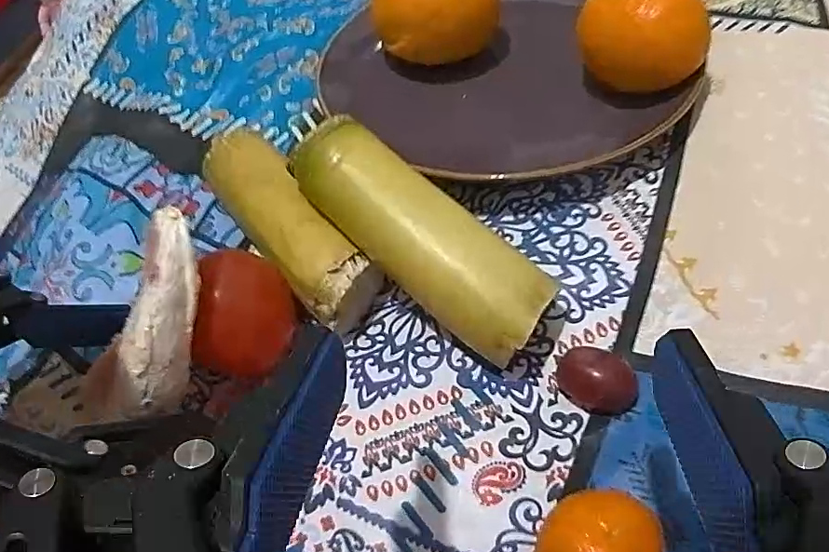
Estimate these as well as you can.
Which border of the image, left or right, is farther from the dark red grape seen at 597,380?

Left

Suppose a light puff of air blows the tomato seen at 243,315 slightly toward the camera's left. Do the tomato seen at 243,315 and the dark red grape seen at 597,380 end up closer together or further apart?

Further apart

